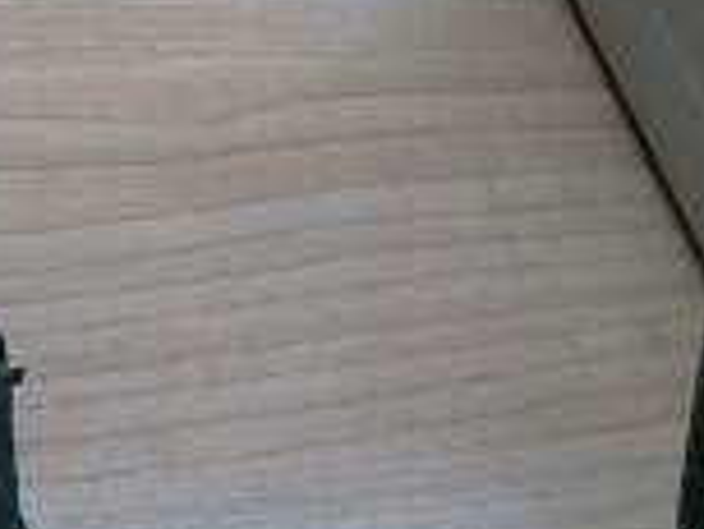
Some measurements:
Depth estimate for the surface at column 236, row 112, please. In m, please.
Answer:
0.188m.
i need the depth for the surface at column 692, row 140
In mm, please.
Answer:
188mm from the camera.
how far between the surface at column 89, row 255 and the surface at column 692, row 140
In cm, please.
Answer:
Roughly 10.9cm.
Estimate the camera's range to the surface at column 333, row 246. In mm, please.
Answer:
175mm.
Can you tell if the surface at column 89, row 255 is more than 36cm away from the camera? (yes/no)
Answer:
no
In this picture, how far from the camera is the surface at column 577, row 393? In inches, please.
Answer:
The surface at column 577, row 393 sits about 6.6in away.
